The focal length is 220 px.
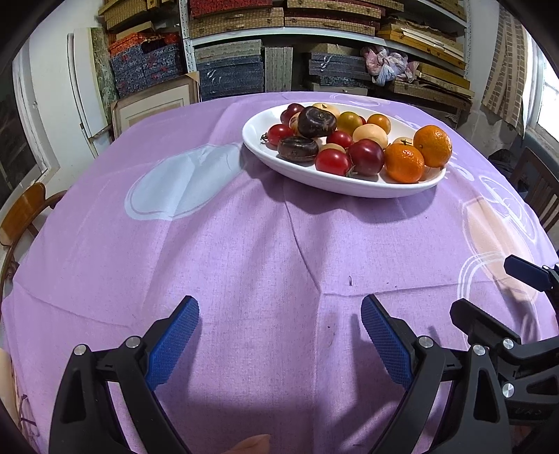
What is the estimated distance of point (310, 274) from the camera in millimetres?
145

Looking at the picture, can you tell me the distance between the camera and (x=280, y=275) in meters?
0.146

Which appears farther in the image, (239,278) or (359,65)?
(359,65)

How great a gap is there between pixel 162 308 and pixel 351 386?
13.3 cm

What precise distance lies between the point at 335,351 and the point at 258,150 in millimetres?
176

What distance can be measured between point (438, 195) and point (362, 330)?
0.649 ft

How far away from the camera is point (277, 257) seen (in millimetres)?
156

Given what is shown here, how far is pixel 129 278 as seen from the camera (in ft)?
0.485

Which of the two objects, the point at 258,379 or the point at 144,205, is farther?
the point at 144,205

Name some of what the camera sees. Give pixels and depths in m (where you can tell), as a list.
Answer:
- wooden chair (21,213)
- white oval plate (349,186): 0.158 m

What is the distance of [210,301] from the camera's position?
135 mm

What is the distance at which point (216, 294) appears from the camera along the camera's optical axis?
13.8 centimetres

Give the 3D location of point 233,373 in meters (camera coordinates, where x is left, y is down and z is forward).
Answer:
(0.027, 0.078, 0.104)

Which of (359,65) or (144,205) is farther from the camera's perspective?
(359,65)

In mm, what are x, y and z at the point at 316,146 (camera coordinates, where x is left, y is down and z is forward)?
(-38, -98, 212)

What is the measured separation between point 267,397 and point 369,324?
0.226ft

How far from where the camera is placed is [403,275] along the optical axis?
0.142 m

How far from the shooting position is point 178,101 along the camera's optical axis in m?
0.966
